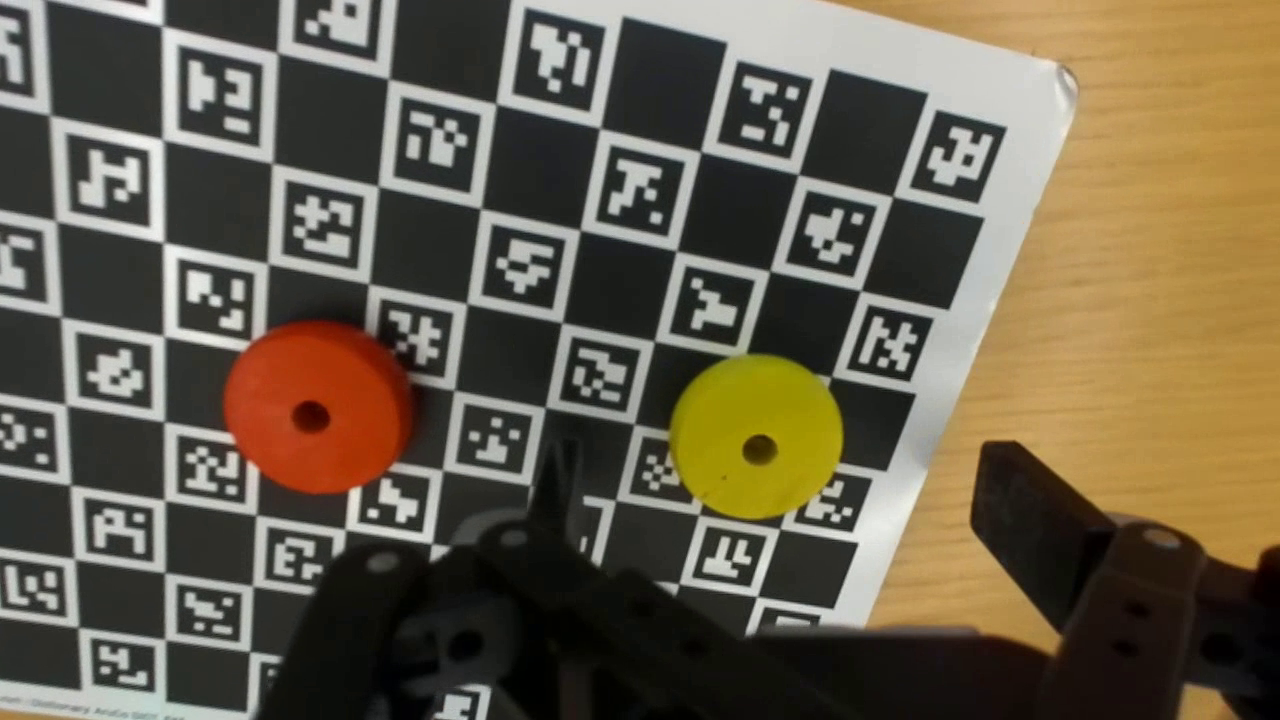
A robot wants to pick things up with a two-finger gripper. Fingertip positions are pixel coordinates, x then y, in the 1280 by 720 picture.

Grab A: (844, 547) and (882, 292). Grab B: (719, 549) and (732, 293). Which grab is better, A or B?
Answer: B

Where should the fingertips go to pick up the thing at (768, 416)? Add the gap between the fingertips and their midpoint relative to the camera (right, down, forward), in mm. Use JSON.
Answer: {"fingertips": [[626, 475], [880, 381]], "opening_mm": 59, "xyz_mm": [24, 14, 162]}

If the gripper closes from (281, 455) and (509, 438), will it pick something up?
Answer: No

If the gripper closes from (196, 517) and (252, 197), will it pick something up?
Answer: No

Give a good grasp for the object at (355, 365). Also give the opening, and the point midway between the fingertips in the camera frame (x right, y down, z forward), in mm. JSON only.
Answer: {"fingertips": [[209, 309], [438, 482]], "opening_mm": 58, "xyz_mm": [-66, 8, 156]}

